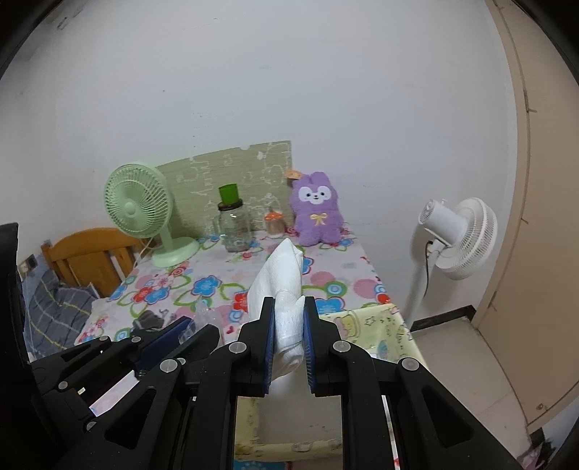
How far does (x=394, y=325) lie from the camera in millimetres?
240

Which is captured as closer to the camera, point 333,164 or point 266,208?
point 333,164

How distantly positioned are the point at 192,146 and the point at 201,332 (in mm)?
660

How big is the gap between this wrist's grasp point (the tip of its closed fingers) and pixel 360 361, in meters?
0.064

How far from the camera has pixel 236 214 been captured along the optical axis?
1.914 feet

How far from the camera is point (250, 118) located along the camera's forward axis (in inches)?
22.82

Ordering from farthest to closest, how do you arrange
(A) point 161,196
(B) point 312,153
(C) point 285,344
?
(B) point 312,153
(A) point 161,196
(C) point 285,344

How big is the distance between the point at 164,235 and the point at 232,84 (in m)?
0.508

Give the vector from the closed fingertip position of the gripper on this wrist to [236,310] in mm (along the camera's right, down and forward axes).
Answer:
(-101, 86, 286)

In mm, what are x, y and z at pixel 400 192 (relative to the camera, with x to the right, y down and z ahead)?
(388, -193, 686)

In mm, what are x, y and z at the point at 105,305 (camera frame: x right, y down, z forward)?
(-503, 158, 446)

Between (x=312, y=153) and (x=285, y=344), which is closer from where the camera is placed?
(x=285, y=344)

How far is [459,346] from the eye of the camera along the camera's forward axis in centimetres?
89.8

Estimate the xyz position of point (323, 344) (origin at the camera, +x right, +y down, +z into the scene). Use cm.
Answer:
(1.4, 3.8, 8.2)

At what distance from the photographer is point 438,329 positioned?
3.455ft

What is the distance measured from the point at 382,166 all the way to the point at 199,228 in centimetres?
65.8

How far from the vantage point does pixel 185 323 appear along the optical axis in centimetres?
13.8

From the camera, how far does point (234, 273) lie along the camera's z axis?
0.533 meters

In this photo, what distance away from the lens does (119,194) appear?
442 mm

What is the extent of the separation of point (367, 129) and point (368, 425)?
725mm

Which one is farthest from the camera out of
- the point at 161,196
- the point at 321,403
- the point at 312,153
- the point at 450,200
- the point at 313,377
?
the point at 450,200

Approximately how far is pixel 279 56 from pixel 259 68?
7.2 cm

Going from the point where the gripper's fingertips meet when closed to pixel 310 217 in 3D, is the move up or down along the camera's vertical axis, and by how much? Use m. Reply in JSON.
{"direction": "up", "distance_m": 0.118}

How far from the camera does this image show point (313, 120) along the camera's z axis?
0.585 meters

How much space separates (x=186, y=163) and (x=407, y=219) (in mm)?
795

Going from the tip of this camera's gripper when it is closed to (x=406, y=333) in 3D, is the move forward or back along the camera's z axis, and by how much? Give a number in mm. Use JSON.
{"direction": "forward", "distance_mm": 80}

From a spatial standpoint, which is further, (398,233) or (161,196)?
(398,233)
